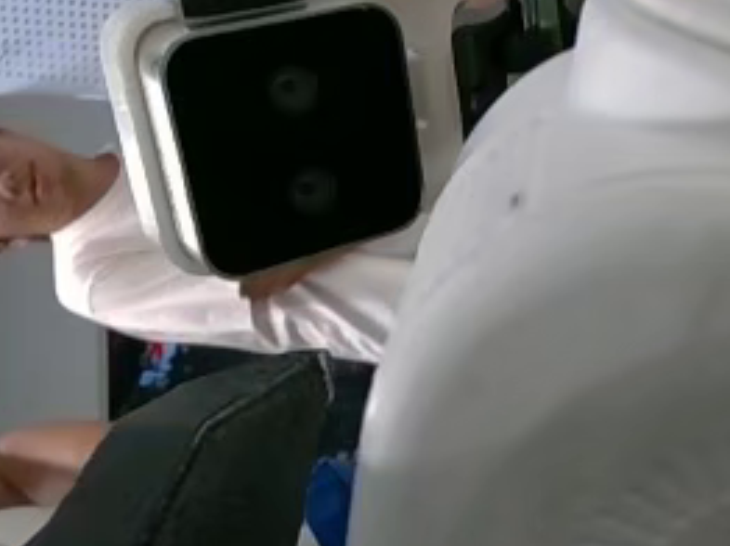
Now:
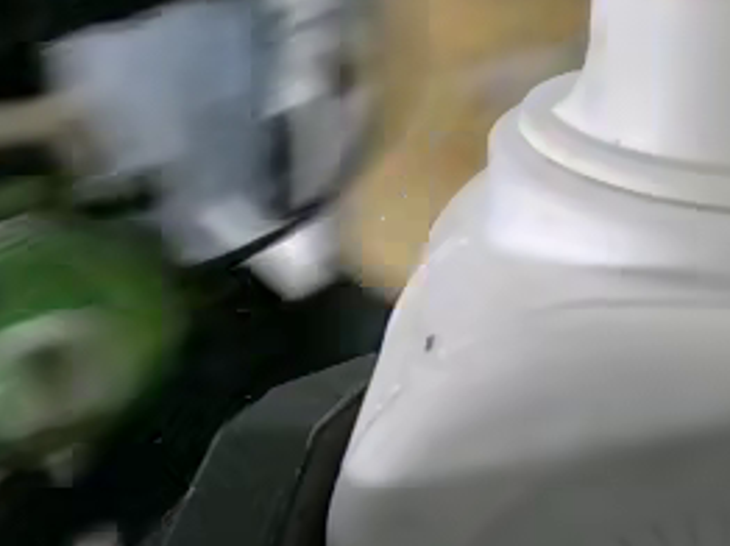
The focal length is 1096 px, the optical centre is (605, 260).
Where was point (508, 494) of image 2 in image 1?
moved
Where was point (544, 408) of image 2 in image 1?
moved
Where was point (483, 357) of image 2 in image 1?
moved
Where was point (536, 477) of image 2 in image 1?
moved
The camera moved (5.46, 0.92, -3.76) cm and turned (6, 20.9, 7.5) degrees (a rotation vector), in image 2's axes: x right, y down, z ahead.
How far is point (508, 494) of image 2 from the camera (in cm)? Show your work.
Match in image 1: it moved, so can't triangulate
Depth by eye ≈ 6.5 cm
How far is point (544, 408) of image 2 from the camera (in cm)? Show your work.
Match in image 1: it moved, so can't triangulate
Depth by eye ≈ 6.3 cm
